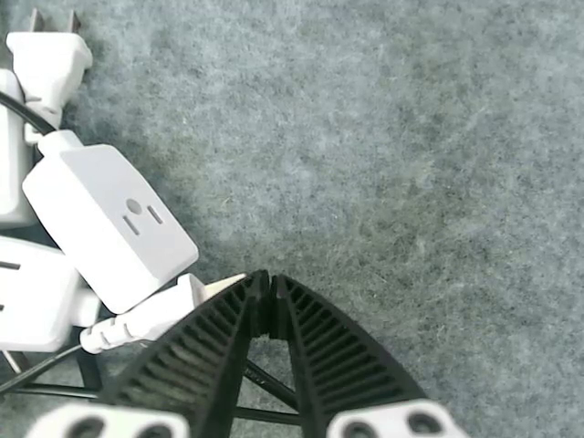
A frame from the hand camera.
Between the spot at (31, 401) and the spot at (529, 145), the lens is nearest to the spot at (31, 401).
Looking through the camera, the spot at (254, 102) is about 6.2 in away.
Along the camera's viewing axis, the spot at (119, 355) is 5.7 in out.
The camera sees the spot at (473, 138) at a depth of 6.5 in.
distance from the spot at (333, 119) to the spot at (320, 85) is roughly 0.6 in
